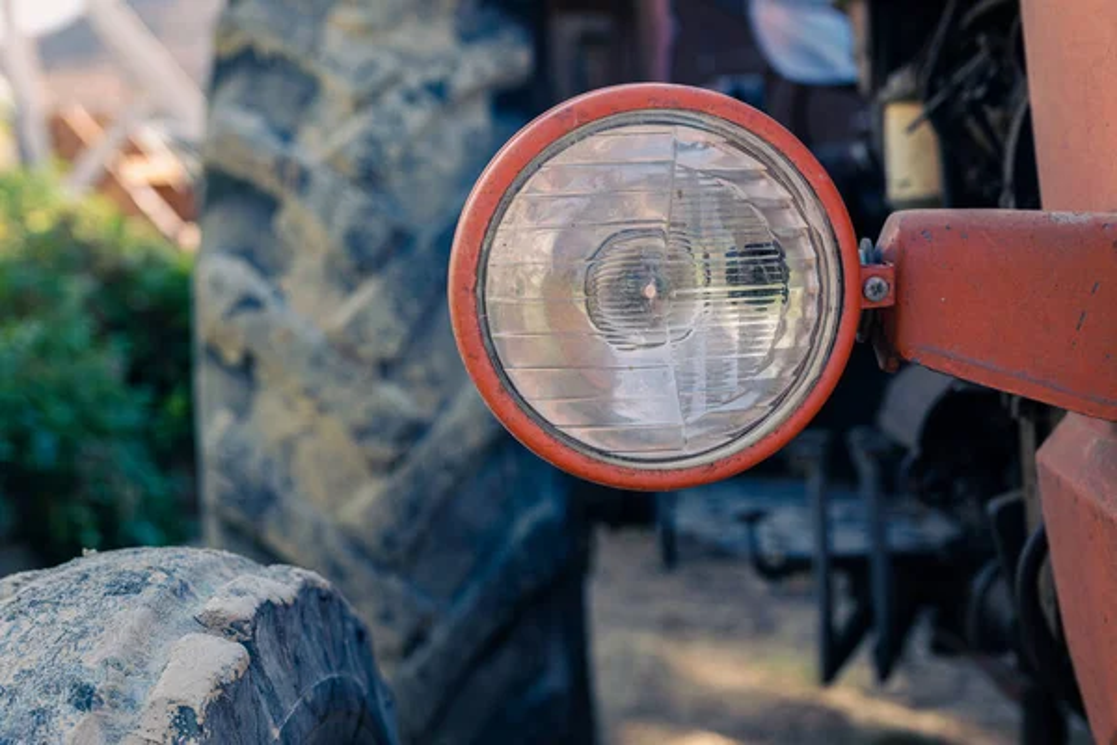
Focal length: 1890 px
the rusty metal part at x=490, y=207 distance from viewpoint:
81.7 cm
Distance (the machinery part at x=648, y=285, the rusty metal part at x=490, y=207):
8.1 cm
camera depth of the machinery part at x=648, y=285:
84.4 cm
distance from camera to point x=712, y=416:
84.7 cm
